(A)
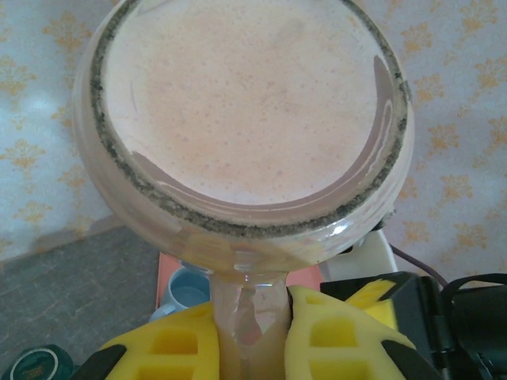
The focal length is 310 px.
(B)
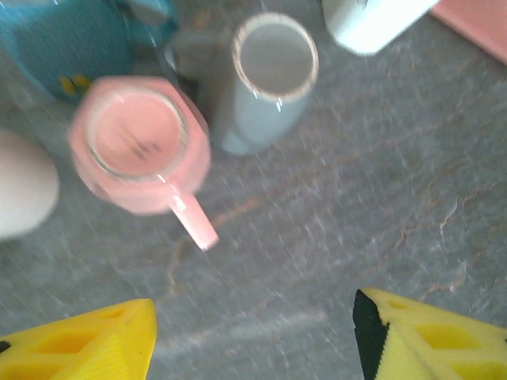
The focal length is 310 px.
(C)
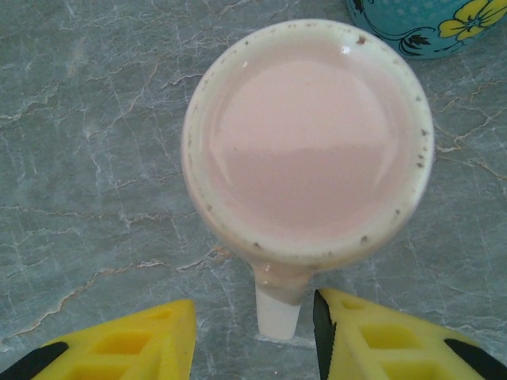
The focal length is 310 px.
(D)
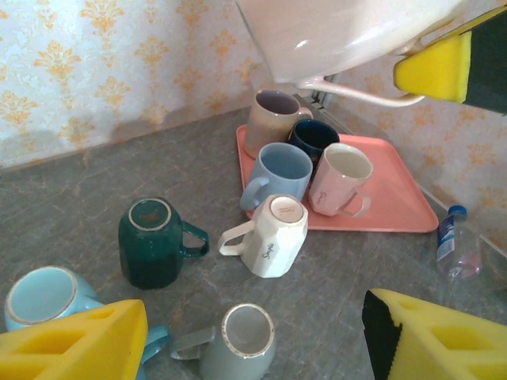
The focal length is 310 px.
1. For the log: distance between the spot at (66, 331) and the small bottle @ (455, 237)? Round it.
Just about 0.60 metres.
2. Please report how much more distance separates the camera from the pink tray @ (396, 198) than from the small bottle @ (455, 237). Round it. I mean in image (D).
Approximately 0.11 metres.
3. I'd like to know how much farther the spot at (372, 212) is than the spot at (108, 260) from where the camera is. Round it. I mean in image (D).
0.17 metres farther.
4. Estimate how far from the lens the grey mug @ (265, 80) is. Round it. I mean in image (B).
Estimated at 0.18 metres.
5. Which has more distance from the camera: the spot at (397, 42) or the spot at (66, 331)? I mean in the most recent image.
The more distant is the spot at (397, 42).
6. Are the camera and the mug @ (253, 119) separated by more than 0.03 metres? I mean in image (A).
yep
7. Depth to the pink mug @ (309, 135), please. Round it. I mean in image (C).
Its depth is about 0.06 metres.
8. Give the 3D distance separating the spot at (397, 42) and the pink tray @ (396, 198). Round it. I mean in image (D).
They're about 0.53 metres apart.
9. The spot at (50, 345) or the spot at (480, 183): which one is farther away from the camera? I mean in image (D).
It would be the spot at (480, 183).
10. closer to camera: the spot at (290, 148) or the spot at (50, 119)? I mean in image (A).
The spot at (290, 148) is closest.
